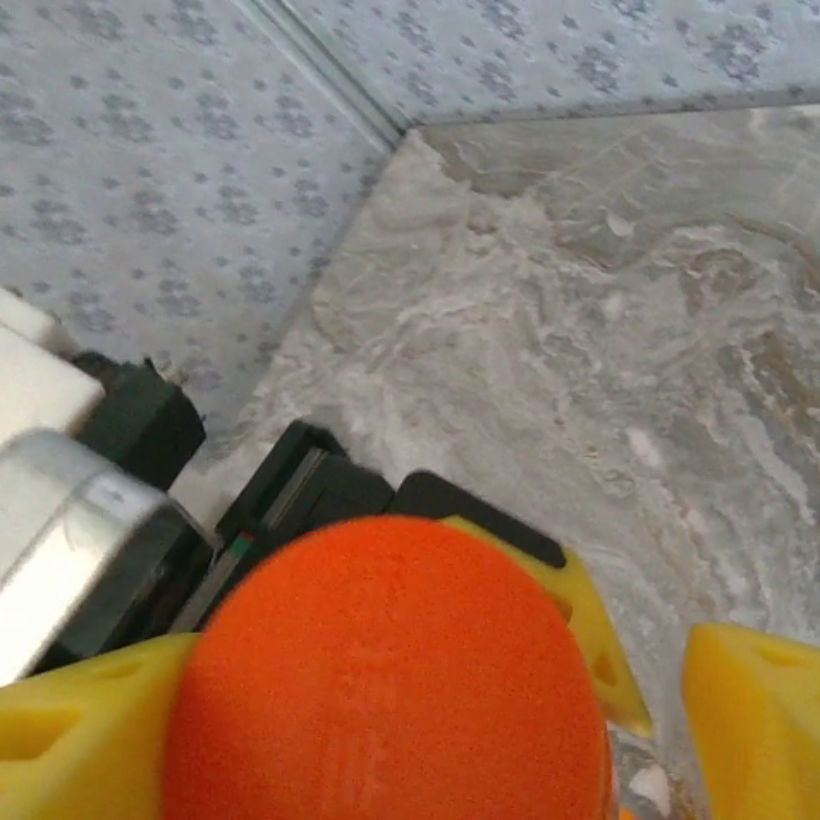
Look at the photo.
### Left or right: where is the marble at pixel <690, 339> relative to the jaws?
Right

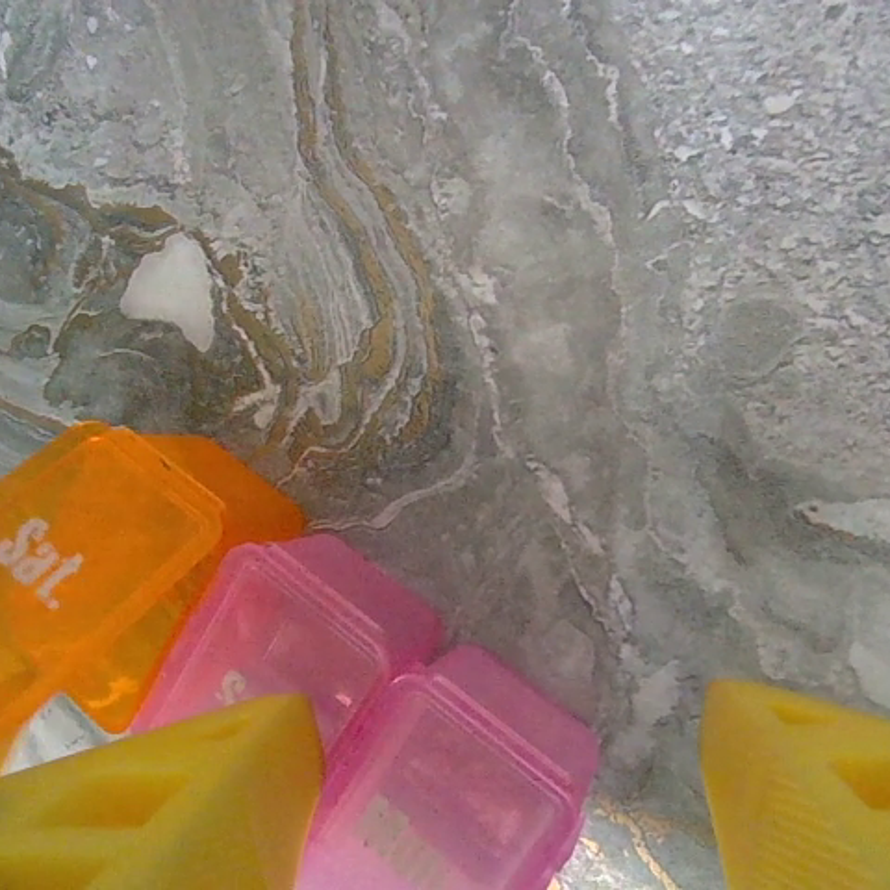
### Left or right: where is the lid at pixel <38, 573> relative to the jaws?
Left

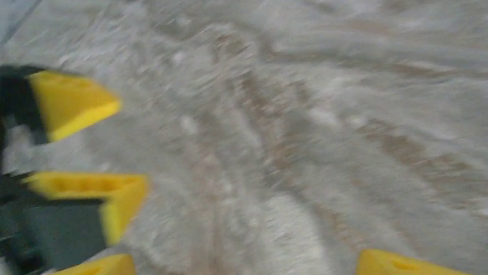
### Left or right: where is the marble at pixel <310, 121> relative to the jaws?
Right

